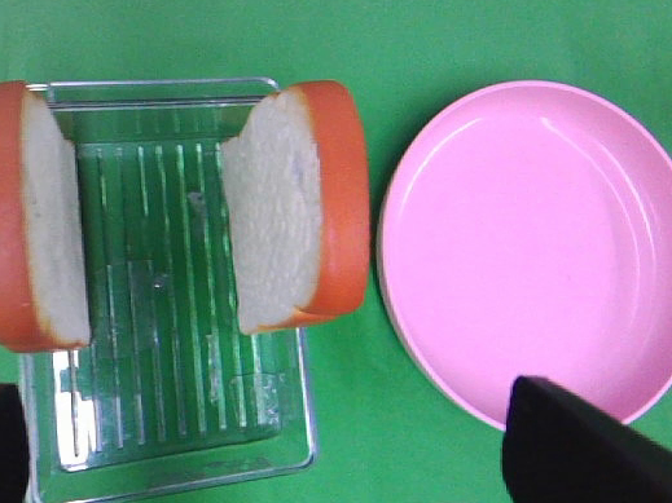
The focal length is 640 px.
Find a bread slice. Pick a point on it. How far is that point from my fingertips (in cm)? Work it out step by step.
Where the fingertips would meet: pixel (265, 425), depth ~ 12.1 cm
Bread slice: pixel (22, 181), depth ~ 21.6 cm
Ahead = object depth - fingertip depth = 21.6 - 12.1 = 9.5 cm
Right of the fingertips ~ -8.1 cm
Down from the fingertips ~ -5.7 cm
Distance = sqrt(ahead**2 + right**2 + down**2) = sqrt(9.5**2 + (-8.1)**2 + (-5.7)**2) = 13.7 cm
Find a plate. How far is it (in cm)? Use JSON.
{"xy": [531, 233], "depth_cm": 40.0}
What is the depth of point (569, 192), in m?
0.41
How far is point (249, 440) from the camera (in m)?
0.35
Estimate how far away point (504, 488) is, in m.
0.38
